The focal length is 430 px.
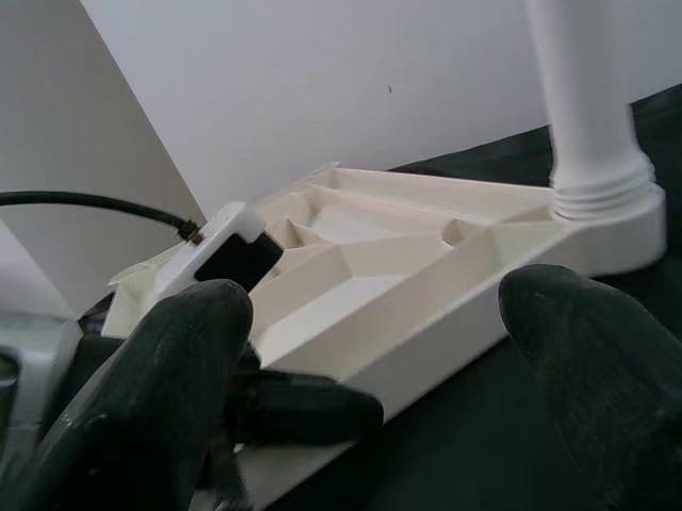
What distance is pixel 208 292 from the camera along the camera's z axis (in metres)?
0.084

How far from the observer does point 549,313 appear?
0.080 meters

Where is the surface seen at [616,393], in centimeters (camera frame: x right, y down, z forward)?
(4.1, 2.2, 6.4)

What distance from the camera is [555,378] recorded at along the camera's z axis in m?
0.078

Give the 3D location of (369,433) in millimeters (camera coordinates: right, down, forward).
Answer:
(12, 78, 181)

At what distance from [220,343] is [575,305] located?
0.210 ft

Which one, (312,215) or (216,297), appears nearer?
(216,297)

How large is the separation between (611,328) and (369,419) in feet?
0.411

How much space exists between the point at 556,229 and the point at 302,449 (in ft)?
0.506

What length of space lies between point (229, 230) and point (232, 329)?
0.278ft

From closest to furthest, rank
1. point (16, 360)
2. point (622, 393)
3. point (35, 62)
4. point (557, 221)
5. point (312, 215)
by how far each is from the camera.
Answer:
point (622, 393), point (16, 360), point (557, 221), point (312, 215), point (35, 62)

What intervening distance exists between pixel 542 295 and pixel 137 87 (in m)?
0.934

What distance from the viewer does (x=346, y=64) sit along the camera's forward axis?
24.65 inches

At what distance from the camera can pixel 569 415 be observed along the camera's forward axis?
0.074 metres

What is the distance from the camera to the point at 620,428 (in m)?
0.063

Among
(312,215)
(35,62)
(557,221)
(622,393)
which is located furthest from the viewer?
(35,62)

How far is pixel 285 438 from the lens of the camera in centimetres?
16.1

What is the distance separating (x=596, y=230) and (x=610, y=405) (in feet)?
0.543

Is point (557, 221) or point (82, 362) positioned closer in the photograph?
point (82, 362)

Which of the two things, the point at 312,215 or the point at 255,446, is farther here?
the point at 312,215

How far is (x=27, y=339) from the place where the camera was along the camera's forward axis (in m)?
0.133

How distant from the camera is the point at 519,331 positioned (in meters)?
0.093

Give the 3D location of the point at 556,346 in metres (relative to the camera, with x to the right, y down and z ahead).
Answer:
(0.039, 0.018, 0.078)
